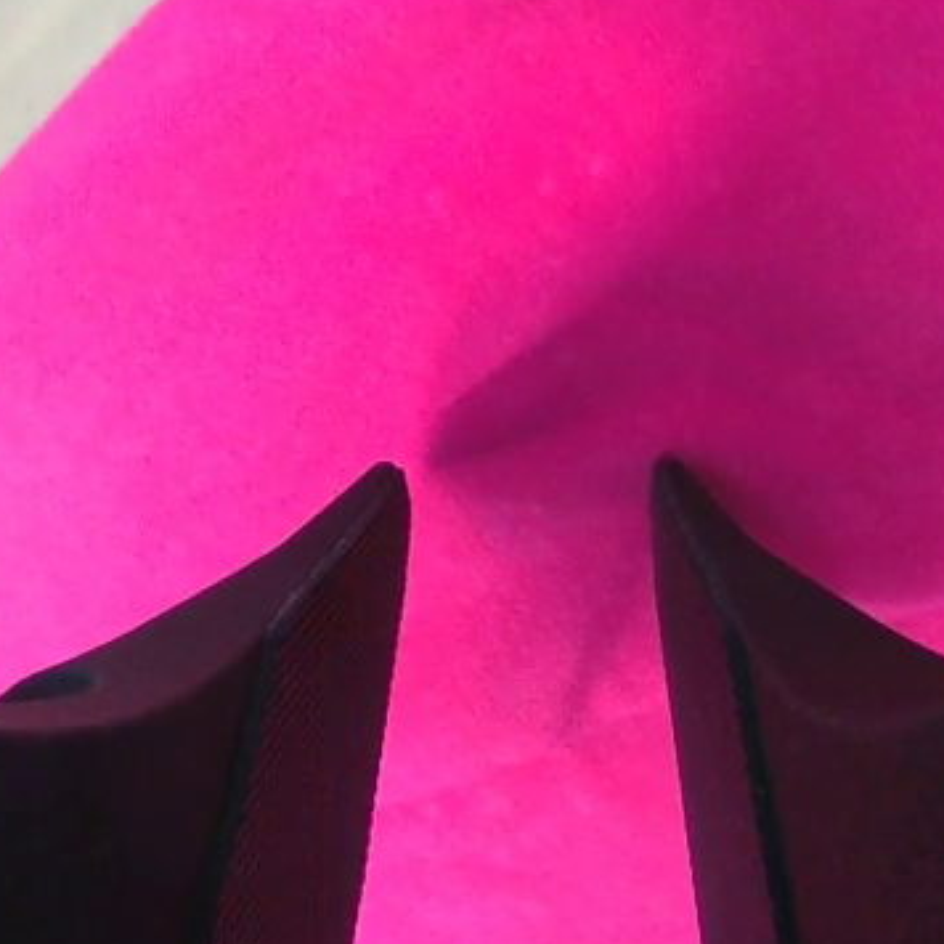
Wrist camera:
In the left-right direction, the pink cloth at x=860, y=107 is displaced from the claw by 1.6 in right.
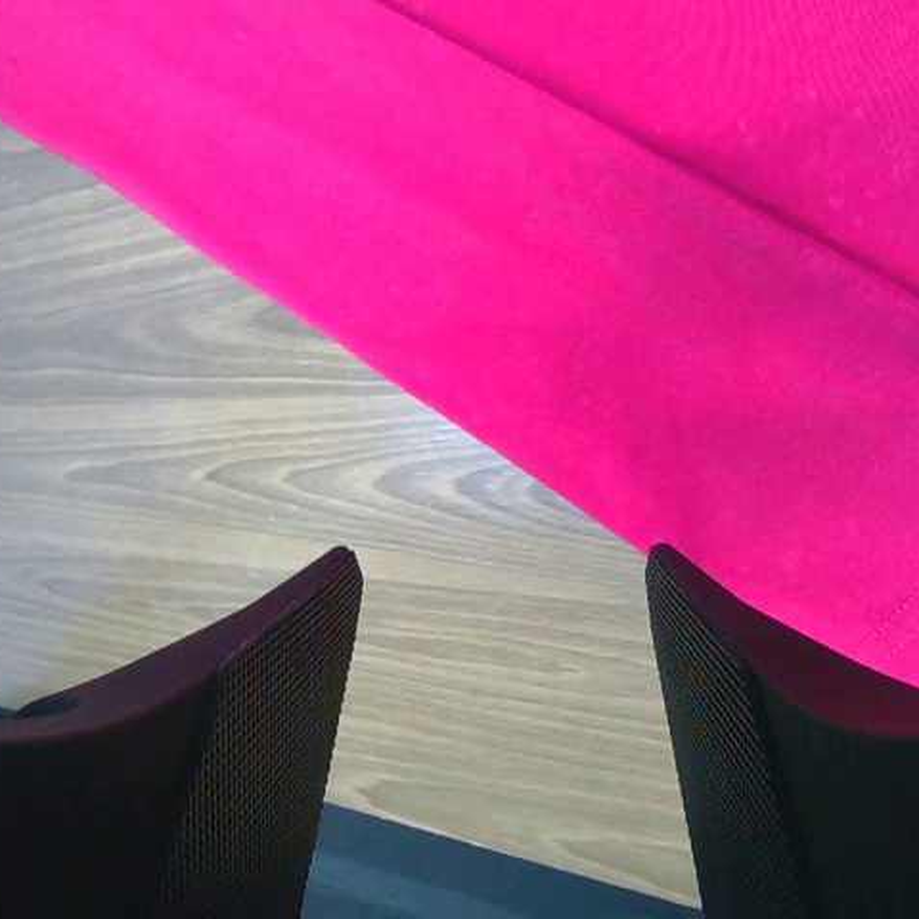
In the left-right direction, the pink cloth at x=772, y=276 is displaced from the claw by 2.8 in right.
